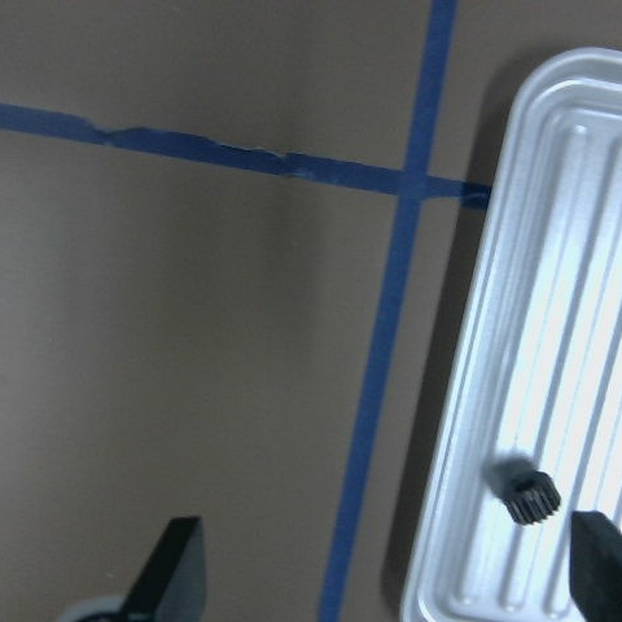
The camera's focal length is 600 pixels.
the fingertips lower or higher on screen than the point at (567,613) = higher
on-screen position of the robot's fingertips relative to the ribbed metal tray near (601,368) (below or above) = below
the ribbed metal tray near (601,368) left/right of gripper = right
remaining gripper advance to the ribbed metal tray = 3.6 inches
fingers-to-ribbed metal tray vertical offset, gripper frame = up: 0.9 inches
